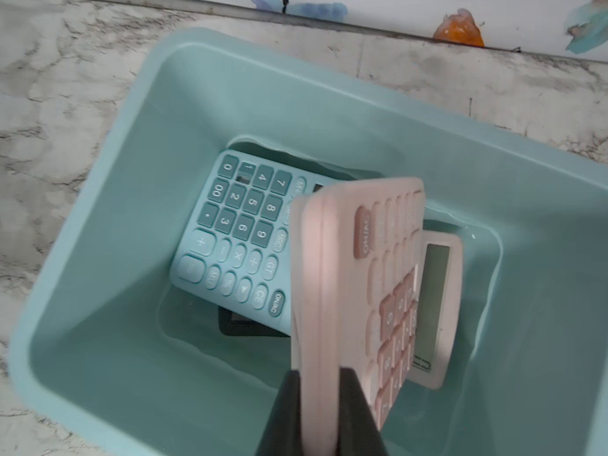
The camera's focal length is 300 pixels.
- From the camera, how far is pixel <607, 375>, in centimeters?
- 13.8cm
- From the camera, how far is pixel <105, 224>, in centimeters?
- 16.4cm
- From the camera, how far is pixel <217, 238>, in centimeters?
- 22.6cm
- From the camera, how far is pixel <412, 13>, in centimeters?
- 31.1cm
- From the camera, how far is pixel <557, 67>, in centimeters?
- 29.9cm
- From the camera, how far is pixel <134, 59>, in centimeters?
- 34.1cm
